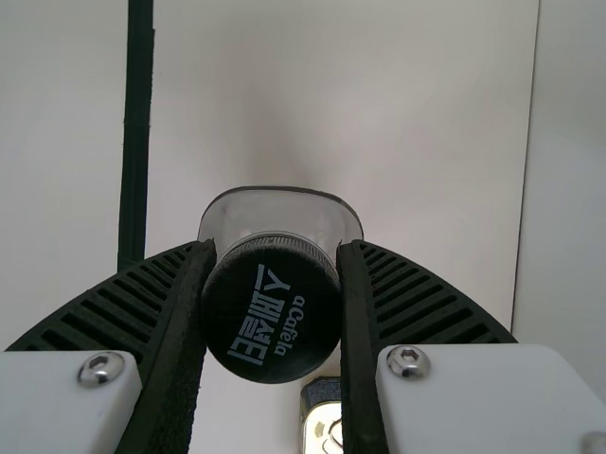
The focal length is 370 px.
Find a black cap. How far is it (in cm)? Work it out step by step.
Pixel: (272, 306)
Endpoints: (271, 235), (271, 382)
Size in the image = 382 - 235 = 147 px
Real size ≈ 3.9 cm
Distance from the camera = focal length × real size / size in the image = 370 × 3.9 / 147 = 9.8 cm
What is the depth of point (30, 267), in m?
0.278
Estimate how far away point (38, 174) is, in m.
0.275
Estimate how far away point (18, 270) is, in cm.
27.7
